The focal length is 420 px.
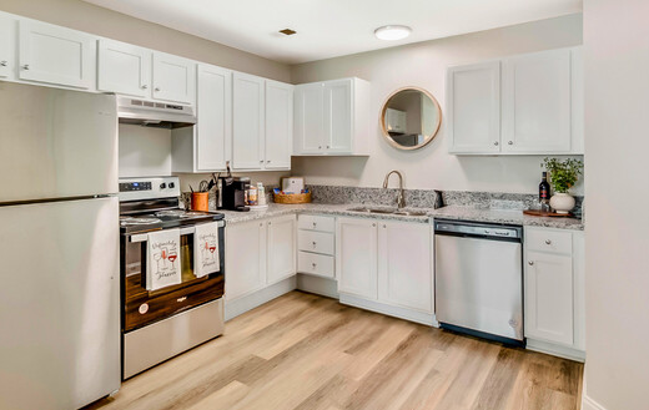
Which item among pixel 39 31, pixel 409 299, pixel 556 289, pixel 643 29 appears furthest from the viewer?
pixel 409 299

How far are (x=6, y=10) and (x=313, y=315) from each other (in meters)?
3.18

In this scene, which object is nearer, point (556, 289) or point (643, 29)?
point (643, 29)

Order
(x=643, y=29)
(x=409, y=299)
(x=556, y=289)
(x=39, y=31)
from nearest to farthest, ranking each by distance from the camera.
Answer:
(x=643, y=29) → (x=39, y=31) → (x=556, y=289) → (x=409, y=299)

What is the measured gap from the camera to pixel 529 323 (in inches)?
120

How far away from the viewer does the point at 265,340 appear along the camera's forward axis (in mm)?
3142

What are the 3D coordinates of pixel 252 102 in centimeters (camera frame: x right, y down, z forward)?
(-70, -98, 396)

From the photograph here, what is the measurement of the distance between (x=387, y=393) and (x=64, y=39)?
2956 mm

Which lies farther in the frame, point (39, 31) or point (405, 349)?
point (405, 349)

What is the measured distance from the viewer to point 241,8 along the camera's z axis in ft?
10.2

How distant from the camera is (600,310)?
2.18 m

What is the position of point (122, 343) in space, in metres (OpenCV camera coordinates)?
(-1.23, 0.84, 2.44)

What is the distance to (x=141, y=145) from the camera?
3.26m

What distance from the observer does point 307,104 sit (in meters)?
4.43

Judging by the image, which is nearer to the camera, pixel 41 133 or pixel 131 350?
pixel 41 133

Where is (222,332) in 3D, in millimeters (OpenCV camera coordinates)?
(-797, 992, 3180)

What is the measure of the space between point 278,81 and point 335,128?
36.9 inches

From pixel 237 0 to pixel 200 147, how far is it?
1173 mm

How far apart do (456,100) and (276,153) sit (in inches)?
70.5

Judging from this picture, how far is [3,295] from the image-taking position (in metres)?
1.80

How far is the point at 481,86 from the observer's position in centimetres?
346

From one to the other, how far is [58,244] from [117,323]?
0.60m

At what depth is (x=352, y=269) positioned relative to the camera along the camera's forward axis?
3.84 m
